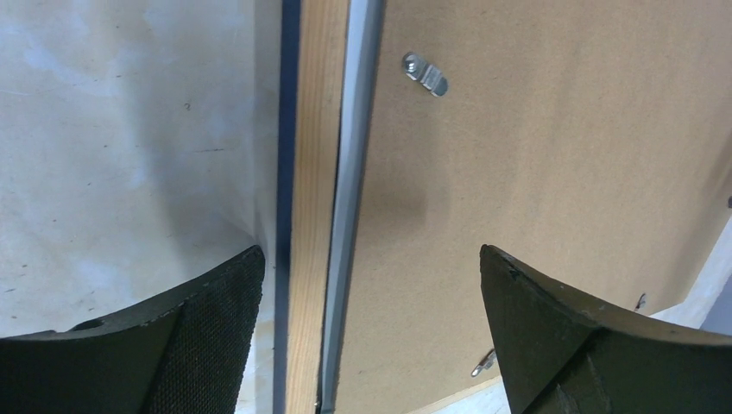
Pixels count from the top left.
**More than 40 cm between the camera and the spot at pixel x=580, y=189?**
nope

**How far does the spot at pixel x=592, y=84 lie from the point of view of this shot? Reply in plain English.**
That's 19.6 cm.

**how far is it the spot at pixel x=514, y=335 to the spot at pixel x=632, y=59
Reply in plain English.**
Best guess: 18.4 cm.

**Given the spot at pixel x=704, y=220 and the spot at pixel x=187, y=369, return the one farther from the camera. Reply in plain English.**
My answer is the spot at pixel x=704, y=220.

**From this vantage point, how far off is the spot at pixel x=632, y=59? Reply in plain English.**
It's 20.6 cm away.

